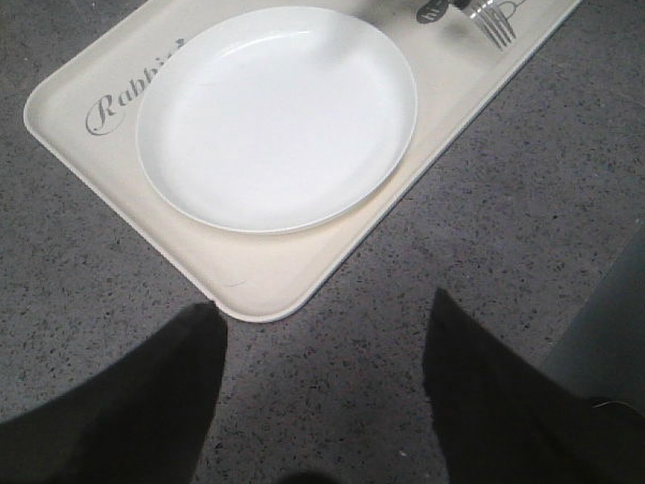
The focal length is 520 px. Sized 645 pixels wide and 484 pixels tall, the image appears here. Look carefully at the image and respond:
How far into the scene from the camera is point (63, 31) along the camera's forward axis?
0.433 meters

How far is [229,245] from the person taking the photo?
0.322 m

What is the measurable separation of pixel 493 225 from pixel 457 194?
0.029 m

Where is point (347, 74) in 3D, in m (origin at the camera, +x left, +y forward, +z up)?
(-0.017, 0.368, 0.118)

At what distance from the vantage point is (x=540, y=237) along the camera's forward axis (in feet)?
0.989

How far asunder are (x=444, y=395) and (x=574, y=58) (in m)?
0.323

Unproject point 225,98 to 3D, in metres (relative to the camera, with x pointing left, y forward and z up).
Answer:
(0.069, 0.371, 0.102)

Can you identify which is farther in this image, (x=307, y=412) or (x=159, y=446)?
(x=307, y=412)

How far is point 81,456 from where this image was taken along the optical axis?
6.7cm

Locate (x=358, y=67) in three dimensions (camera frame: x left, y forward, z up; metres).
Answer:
(-0.026, 0.369, 0.124)

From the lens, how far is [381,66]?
1.172ft

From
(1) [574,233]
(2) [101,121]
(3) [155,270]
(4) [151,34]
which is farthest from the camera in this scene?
(4) [151,34]

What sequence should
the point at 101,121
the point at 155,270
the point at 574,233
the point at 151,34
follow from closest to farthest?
the point at 574,233, the point at 155,270, the point at 101,121, the point at 151,34

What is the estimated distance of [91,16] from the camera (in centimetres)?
43.7

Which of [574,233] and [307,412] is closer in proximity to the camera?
[307,412]

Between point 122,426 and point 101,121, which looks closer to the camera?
point 122,426

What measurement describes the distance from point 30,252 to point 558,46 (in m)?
0.377

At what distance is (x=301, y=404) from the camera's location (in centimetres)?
27.7

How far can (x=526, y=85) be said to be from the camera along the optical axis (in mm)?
349

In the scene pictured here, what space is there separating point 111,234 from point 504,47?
0.292 metres

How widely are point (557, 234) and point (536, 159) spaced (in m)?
0.052

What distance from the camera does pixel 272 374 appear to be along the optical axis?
0.938 ft

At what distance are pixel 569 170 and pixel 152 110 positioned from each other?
0.894 feet
